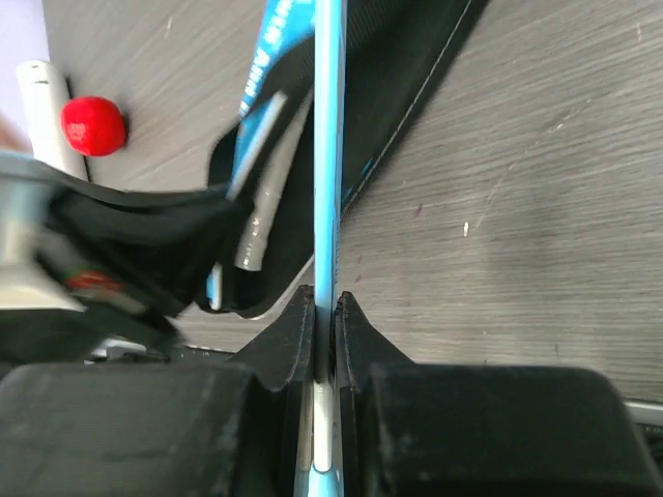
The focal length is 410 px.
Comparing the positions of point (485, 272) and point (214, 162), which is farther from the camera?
point (214, 162)

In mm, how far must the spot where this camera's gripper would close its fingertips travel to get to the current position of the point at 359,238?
161

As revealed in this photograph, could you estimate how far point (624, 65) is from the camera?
19.3 cm

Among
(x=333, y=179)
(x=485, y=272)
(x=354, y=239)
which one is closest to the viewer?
(x=333, y=179)

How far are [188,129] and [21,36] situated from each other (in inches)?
24.08

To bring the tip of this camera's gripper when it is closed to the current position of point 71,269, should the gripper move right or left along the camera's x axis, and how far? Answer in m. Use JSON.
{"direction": "left", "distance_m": 0.104}

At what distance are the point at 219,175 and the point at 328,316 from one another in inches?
7.45

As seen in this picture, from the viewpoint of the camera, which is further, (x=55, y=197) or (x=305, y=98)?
(x=305, y=98)

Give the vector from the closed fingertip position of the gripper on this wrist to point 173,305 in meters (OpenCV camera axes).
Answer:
(-0.079, 0.012, 0.058)

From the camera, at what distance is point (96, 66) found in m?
0.601

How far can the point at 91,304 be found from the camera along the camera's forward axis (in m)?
0.174

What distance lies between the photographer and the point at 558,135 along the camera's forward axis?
0.214m

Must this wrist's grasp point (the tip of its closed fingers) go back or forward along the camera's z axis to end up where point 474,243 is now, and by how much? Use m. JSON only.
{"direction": "forward", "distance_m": 0.099}

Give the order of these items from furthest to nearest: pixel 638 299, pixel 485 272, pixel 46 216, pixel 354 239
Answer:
1. pixel 354 239
2. pixel 485 272
3. pixel 638 299
4. pixel 46 216

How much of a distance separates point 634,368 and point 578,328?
0.029m

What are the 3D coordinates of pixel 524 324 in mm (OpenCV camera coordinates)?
(111, 44, 233)

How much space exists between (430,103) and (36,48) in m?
0.889

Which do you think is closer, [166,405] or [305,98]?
[166,405]

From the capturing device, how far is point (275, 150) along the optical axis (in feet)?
0.784

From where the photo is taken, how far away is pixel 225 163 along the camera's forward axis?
268mm

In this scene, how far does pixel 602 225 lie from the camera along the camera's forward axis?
0.670 feet

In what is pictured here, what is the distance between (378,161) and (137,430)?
0.268 metres

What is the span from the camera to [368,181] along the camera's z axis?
0.296 metres

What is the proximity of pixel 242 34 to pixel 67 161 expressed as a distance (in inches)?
16.53

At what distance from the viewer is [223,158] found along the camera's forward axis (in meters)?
0.268

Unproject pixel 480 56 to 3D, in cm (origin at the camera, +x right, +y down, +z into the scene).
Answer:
(8.7, -11.3, 23.7)

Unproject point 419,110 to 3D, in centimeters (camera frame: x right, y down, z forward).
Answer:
(5.6, -9.0, 26.5)
